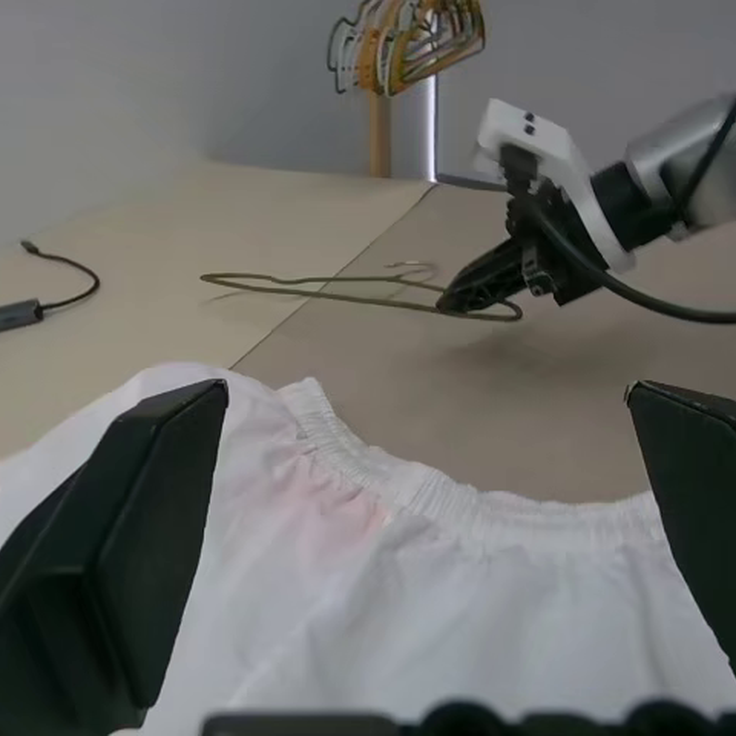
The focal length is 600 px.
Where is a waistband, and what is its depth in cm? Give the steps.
Pixel: (500, 517)
Endpoints: (301, 428), (648, 545)
Span in the image = sqrt((648 - 301)^2 + (545 - 428)^2) = 366 px
True span: about 18.1 cm
Distance from the camera = focal length * true span / span in the image = 600 * 18.1 / 366 = 29.7 cm
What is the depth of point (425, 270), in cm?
55.1
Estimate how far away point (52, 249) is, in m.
0.648
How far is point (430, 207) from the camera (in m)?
0.700
